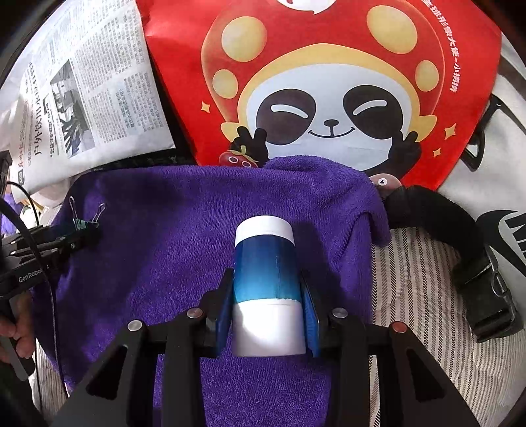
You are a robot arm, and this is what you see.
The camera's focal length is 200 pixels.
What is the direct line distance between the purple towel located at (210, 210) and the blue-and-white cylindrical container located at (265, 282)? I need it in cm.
8.8 centimeters
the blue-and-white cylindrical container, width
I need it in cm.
3.2 centimeters
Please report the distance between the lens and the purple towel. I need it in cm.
15.6 centimeters
